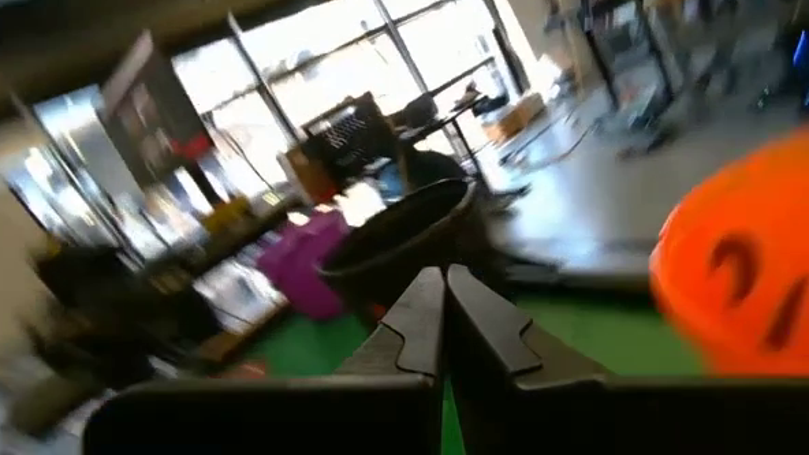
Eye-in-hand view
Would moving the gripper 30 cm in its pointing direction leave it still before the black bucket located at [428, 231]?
Nope.
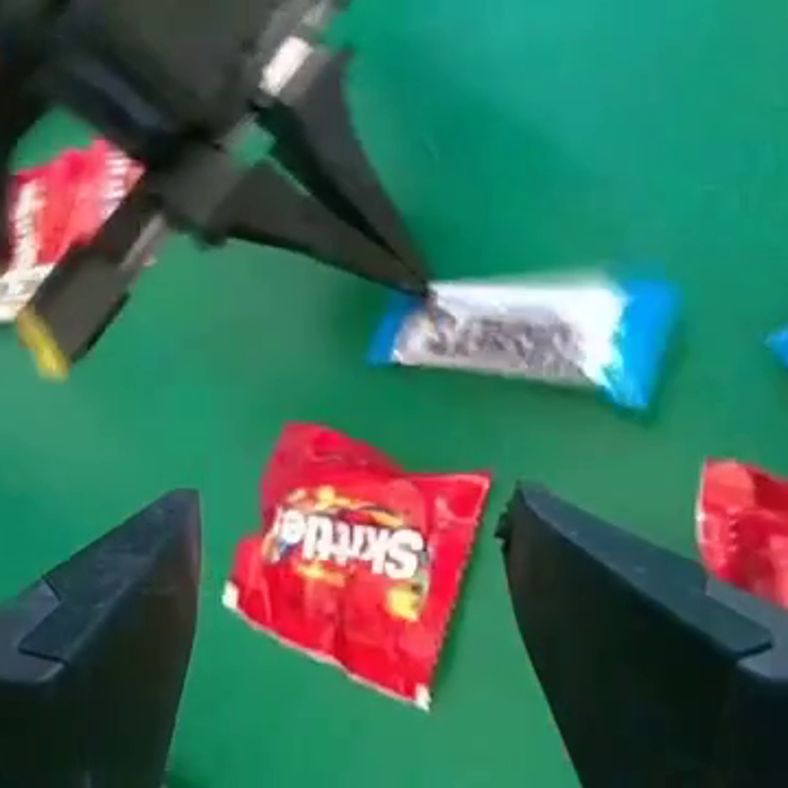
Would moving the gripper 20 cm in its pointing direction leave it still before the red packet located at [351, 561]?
Nope.
